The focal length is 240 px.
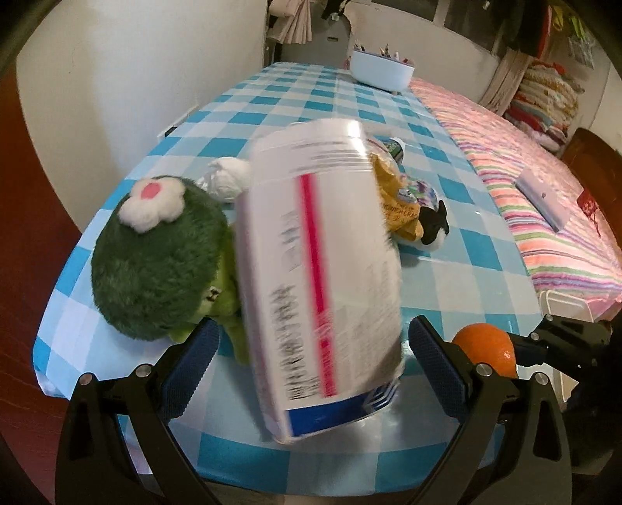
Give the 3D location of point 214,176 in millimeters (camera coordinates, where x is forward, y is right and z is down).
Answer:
(202, -91, -74)

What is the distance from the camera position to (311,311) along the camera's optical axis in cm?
10.0

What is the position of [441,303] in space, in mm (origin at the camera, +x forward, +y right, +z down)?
(187, 113, 42)

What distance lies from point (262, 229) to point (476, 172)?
0.455 meters

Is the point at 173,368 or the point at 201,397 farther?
the point at 201,397

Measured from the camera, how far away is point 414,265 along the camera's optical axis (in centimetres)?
20.9

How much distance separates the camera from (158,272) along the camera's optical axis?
0.085m

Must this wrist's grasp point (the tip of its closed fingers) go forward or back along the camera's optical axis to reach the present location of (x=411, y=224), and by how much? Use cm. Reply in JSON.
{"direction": "forward", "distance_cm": 2.1}

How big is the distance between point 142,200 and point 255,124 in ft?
1.065

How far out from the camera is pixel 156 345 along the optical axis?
137mm

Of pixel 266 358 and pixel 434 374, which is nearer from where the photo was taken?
pixel 434 374

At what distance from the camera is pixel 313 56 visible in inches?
58.69

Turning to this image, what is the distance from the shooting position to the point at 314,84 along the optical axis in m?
0.543

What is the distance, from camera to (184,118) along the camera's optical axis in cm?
61.1

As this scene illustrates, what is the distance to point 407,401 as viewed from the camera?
0.136 m

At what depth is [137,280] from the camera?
0.080 metres

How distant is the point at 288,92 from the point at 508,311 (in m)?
0.595

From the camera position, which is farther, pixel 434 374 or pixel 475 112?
pixel 475 112

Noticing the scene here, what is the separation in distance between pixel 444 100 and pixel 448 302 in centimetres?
102.1

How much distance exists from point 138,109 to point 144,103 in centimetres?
2.9

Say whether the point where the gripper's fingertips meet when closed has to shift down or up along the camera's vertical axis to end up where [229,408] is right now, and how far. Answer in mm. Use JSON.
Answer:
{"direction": "down", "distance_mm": 62}

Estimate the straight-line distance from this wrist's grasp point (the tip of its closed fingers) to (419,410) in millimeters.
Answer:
107

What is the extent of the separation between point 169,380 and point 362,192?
0.335 feet

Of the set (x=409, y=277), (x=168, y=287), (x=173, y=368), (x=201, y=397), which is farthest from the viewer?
(x=409, y=277)

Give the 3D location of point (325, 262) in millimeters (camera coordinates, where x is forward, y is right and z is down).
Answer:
(97, 5, 3)

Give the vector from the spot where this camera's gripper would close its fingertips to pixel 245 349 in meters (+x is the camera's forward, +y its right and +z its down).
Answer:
(0.008, -0.042, 0.024)

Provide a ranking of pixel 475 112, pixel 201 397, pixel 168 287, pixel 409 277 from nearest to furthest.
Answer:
1. pixel 168 287
2. pixel 201 397
3. pixel 409 277
4. pixel 475 112
